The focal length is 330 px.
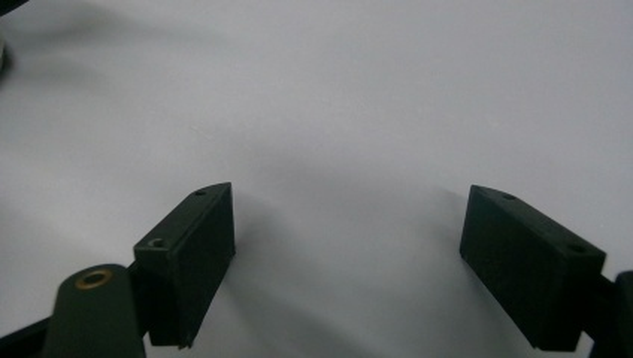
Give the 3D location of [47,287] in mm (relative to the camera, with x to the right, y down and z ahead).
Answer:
(-81, 32, 96)

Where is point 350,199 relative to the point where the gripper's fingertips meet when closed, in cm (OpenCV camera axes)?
(0.3, 0.0, 0.0)

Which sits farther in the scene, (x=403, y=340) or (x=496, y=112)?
(x=496, y=112)

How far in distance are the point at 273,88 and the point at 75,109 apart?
0.267 ft

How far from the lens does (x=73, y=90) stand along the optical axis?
137mm

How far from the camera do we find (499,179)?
0.12 metres

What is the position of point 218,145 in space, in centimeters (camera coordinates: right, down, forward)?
(-3.7, -1.3, 12.3)

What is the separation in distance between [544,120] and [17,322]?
0.19 m

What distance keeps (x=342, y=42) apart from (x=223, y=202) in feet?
0.35

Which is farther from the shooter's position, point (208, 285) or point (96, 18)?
point (96, 18)

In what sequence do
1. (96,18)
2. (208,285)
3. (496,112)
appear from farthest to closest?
(96,18)
(496,112)
(208,285)

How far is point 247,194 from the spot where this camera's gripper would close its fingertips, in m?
0.03

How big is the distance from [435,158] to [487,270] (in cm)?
5.2

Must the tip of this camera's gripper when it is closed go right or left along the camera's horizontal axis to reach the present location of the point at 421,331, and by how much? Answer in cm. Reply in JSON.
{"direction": "right", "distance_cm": 2.1}

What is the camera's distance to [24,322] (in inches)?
3.40

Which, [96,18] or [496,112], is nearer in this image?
[496,112]

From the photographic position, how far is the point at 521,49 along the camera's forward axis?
6.04 inches

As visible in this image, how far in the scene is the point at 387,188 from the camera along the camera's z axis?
115 mm

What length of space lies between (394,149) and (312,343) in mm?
73

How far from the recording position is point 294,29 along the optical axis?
0.16 metres

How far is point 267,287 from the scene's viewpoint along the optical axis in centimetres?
9.7

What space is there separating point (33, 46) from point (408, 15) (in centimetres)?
18.0

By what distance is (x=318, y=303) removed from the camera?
9.5 centimetres

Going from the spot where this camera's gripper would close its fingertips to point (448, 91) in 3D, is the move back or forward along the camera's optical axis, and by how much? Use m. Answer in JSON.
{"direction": "forward", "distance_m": 0.027}

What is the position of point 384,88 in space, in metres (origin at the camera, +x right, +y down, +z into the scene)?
(0.029, -0.039, 0.139)

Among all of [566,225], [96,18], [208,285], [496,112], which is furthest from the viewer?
[96,18]

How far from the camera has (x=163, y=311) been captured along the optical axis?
0.06 meters
